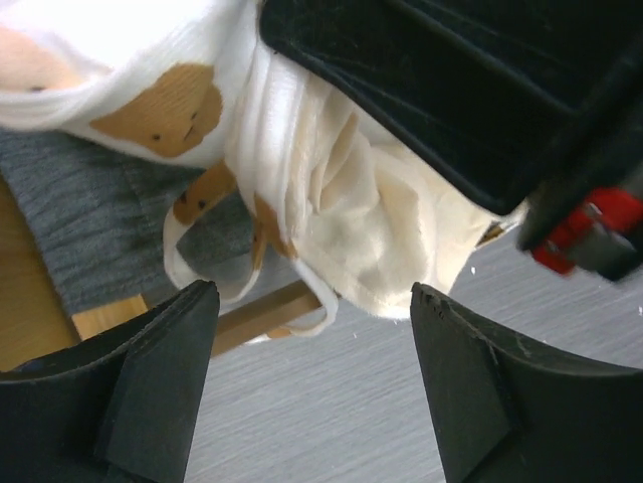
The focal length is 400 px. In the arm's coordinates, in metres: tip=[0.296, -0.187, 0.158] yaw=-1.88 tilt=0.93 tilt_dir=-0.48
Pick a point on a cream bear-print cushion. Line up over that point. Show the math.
Cream bear-print cushion: pixel (142, 77)
Where the gripper would land: (288, 282)
Gap right in the image: about -0.052 m
Gap up in the image: about 0.055 m
Image right, in the arm's axes = (cos(yaw), sin(yaw)) = (cos(-1.88), sin(-1.88)) = (-0.304, -0.953)
Image up, in the arm's axes = (-sin(yaw), cos(yaw)) = (0.953, -0.304)
Move = gap right * image right + gap up * image up = -0.052 * (-0.304, -0.953) + 0.055 * (0.953, -0.304) = (0.068, 0.033) m
New position = tip + move = (0.296, -0.187) + (0.068, 0.033) = (0.364, -0.154) m
Distance to move = sqrt(0.068^2 + 0.033^2) = 0.076 m
Lined up to begin with (within 0.02 m)? 0.076 >= 0.02, so no
